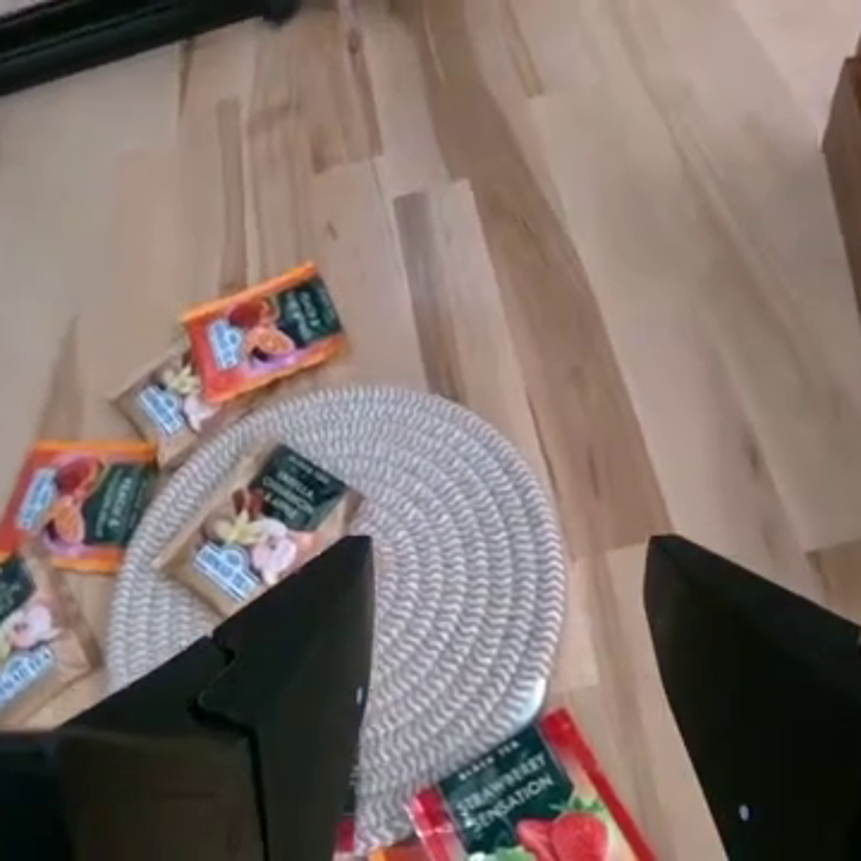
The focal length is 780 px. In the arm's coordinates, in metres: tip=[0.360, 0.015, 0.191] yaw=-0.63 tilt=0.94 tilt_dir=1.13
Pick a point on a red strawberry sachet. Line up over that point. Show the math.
Red strawberry sachet: at (527, 804)
Going straight down, the gripper lands at: (621, 771)
Offset right in the picture ~ -0.033 m
Offset up in the picture ~ -0.011 m
Picture right, in the arm's axes = (cos(yaw), sin(yaw)) = (cos(-0.63), sin(-0.63)) = (0.808, -0.589)
Picture up, in the arm's axes = (-sin(yaw), cos(yaw)) = (0.589, 0.808)
Move = offset right * picture right + offset up * picture up = -0.033 * (0.808, -0.589) + (-0.011) * (0.589, 0.808) = (-0.033, 0.011) m
Goal = tip + move = (0.360, 0.015) + (-0.033, 0.011) = (0.327, 0.026) m
Distance to move = sqrt((-0.033)**2 + 0.011**2) = 0.035 m
Already lined up (within 0.02 m)? 0.035 >= 0.02, so no
